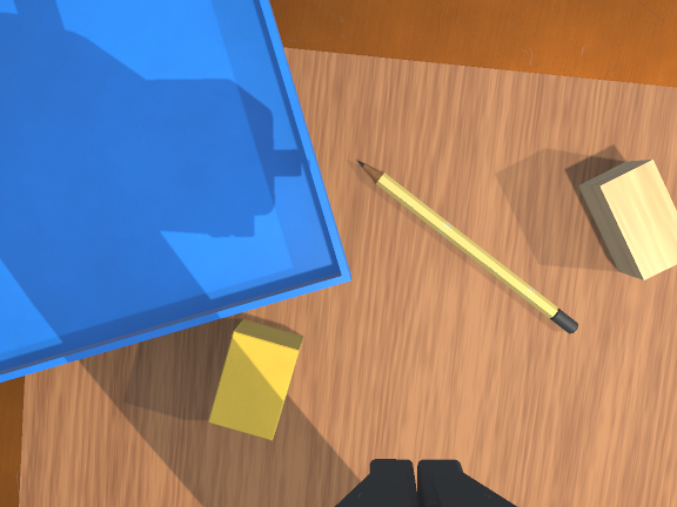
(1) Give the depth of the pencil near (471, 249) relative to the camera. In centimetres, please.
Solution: about 33.9 cm
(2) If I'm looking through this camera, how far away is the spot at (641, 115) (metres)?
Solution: about 0.336 m
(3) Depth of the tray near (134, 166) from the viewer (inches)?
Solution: about 13.5 in
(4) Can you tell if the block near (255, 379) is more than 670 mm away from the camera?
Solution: no
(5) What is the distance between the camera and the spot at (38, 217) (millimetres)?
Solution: about 347 mm
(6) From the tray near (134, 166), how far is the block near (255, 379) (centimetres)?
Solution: about 12.8 cm
